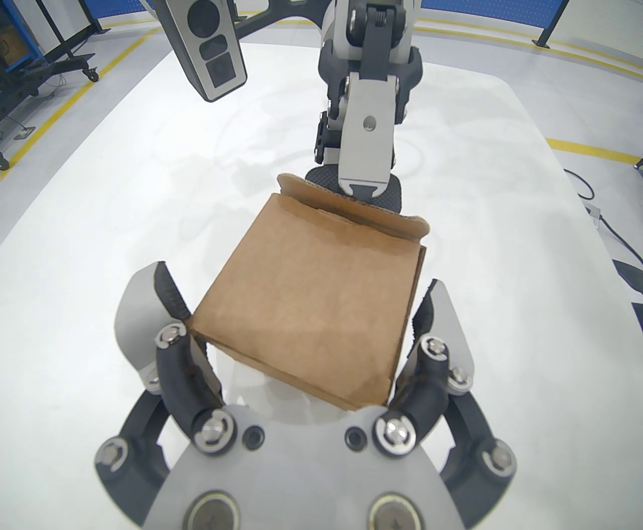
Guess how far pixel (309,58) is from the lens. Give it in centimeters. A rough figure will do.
Around 38 cm
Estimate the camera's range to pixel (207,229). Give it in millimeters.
Around 214 mm
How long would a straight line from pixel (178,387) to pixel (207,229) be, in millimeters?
Around 169 mm
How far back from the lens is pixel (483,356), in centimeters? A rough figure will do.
Around 17 cm
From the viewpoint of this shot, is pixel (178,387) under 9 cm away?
Yes
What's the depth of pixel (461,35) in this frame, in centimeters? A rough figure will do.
Around 198 cm
